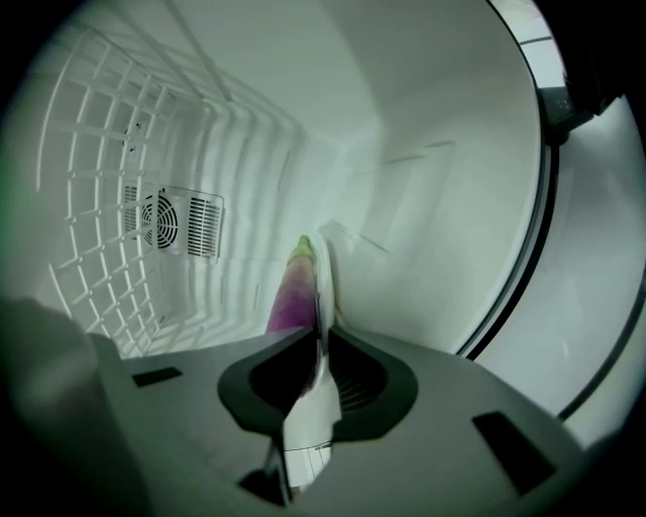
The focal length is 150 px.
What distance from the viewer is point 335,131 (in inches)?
6.29

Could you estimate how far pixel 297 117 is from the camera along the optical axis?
145 mm

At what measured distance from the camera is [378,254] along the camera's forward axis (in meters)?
0.102

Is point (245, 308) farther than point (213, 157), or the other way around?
point (245, 308)

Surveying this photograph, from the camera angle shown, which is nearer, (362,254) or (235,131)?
(362,254)

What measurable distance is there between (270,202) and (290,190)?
0.033m

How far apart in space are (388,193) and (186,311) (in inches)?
14.39

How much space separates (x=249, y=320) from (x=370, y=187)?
0.298m

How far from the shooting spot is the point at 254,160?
0.174 meters

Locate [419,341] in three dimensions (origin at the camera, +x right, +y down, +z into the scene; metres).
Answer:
(0.051, 0.045, 0.065)

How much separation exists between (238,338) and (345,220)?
0.268 meters

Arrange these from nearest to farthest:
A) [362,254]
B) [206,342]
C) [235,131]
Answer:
[362,254] < [235,131] < [206,342]

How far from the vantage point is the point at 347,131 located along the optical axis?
15.2 centimetres

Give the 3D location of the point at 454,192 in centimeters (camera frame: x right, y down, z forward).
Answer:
(6.2, -3.0, 5.6)

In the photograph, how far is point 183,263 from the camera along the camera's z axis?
19.8cm

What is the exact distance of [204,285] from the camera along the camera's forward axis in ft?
0.728

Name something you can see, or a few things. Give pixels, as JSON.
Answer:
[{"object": "wire shelf", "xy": [110, 163]}, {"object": "eggplant", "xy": [294, 296]}, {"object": "fan vent", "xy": [173, 222]}]

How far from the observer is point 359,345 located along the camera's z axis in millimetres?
79
